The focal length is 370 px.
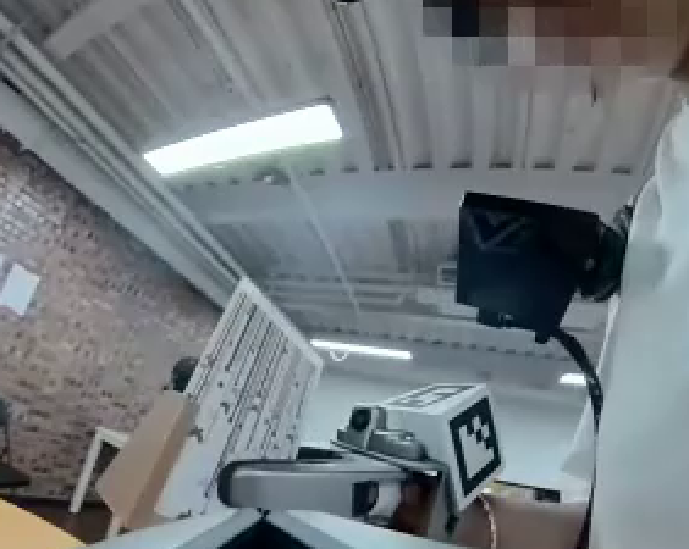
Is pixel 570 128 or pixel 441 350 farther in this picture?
pixel 441 350

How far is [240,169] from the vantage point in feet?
9.467

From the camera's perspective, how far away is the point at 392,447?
0.231m

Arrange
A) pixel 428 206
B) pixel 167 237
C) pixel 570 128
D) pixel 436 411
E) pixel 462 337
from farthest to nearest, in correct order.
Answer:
pixel 462 337, pixel 167 237, pixel 428 206, pixel 570 128, pixel 436 411

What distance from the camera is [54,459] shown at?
1981 millimetres

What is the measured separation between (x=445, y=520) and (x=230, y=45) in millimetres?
2365

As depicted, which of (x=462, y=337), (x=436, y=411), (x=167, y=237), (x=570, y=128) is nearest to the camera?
(x=436, y=411)

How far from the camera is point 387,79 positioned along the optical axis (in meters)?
2.028

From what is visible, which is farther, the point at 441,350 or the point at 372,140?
the point at 441,350

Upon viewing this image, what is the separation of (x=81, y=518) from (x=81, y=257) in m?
2.075

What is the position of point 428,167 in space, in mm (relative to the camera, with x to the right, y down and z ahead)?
(581, -732, 2564)

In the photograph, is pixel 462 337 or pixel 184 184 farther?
pixel 462 337

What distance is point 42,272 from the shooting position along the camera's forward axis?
201.5cm

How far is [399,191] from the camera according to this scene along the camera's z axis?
2593mm

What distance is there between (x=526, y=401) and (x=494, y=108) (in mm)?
3693

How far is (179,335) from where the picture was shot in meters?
3.406

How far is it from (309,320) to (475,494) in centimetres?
482.9

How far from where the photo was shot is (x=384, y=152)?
2.530 meters

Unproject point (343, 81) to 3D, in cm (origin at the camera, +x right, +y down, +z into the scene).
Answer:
(2.5, -110.4, 206.3)

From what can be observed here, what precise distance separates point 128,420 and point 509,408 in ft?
14.236

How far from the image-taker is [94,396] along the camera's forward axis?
2.394m

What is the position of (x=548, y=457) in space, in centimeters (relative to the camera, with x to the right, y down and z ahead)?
(249.0, 203.7, 392.3)

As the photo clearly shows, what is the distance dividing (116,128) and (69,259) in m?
1.126
